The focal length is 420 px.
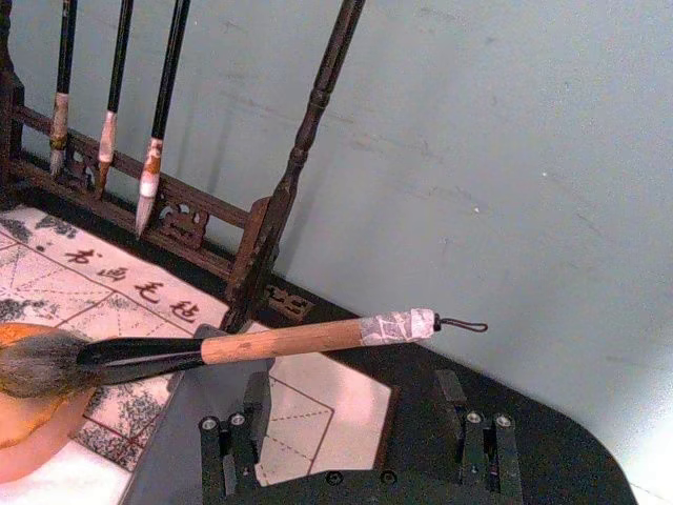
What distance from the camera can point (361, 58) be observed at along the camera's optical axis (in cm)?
36.6

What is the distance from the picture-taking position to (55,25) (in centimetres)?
43.6

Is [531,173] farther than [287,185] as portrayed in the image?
Yes

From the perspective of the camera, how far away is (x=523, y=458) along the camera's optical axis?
0.35m

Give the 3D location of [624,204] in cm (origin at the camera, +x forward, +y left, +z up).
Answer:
(35.0, -24.8, 4.1)

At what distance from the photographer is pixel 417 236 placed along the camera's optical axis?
1.344ft

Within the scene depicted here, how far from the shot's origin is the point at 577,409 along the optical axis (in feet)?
1.40

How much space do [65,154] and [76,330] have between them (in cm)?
14.2

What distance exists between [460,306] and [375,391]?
135 millimetres

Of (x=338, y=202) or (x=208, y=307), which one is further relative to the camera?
(x=338, y=202)

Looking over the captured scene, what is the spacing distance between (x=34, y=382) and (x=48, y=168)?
0.30 meters

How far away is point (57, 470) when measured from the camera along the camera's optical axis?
21.4cm

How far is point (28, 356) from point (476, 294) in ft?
1.20

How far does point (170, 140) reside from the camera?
450mm

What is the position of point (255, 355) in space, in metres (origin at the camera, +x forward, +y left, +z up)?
(0.201, 0.038, -0.050)

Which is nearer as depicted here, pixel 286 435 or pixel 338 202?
pixel 286 435

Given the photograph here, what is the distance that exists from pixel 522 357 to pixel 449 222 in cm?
16.2

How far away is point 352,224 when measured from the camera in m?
0.42

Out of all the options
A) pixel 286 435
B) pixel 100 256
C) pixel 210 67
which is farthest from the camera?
pixel 210 67

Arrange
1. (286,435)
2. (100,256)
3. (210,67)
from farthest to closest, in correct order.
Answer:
(210,67) > (100,256) > (286,435)

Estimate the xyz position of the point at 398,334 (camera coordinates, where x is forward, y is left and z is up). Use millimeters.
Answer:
(183, -28, -36)

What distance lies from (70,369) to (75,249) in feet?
0.57

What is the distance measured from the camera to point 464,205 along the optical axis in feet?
1.27
